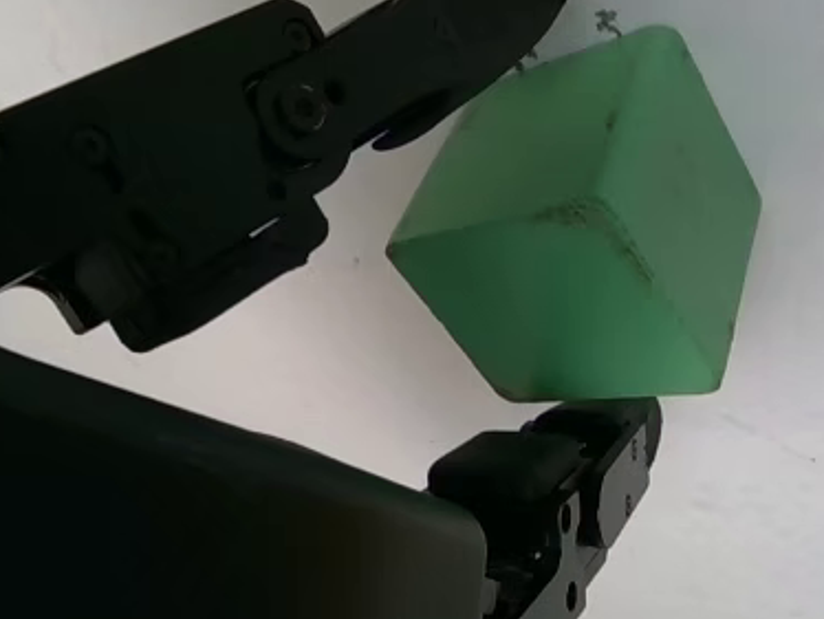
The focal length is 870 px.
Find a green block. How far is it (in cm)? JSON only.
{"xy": [582, 223], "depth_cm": 13.6}
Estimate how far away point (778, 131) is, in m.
0.166
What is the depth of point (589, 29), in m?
0.166
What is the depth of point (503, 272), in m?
0.152
